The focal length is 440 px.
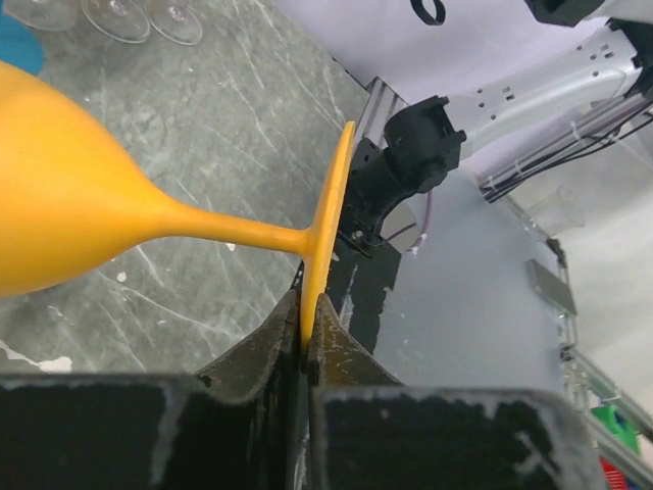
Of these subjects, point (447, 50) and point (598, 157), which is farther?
point (598, 157)

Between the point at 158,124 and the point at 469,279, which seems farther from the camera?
the point at 469,279

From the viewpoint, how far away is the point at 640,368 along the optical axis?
1.427 metres

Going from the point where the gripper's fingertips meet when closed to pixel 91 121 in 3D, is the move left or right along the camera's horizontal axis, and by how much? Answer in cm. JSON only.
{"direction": "left", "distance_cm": 6.4}

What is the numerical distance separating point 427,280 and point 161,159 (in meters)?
0.360

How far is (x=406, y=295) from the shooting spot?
54.3 centimetres

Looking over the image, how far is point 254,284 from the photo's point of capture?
1.355ft

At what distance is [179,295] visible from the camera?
36.0cm

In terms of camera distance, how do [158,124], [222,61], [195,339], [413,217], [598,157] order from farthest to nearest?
1. [598,157]
2. [413,217]
3. [222,61]
4. [158,124]
5. [195,339]

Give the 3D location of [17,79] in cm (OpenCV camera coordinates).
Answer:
(-8.6, -4.6, 12.2)

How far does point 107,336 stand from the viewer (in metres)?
0.313

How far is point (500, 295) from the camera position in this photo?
69.8cm

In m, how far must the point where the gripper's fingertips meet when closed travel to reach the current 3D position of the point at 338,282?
0.331

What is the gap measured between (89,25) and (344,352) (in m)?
0.471

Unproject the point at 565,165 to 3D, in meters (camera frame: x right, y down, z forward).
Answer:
(0.515, -0.170, 0.941)

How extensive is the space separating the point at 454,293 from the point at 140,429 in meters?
0.617

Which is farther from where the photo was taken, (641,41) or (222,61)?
(222,61)

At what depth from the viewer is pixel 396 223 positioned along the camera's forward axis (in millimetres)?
597

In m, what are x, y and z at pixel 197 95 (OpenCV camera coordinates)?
(-0.139, -0.162, 0.476)

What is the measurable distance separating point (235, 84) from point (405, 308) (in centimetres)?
33.6

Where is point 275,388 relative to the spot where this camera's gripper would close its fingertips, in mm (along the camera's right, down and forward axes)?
(-2, 5, -76)

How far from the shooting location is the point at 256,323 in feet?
1.299

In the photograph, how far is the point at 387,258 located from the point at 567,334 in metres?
0.464

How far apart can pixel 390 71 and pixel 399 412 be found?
789mm

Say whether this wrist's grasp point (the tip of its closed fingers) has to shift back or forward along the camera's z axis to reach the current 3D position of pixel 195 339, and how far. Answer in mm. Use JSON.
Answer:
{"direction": "forward", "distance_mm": 204}

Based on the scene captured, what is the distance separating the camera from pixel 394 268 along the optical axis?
0.551 meters

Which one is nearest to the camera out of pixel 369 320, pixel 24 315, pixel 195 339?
pixel 24 315
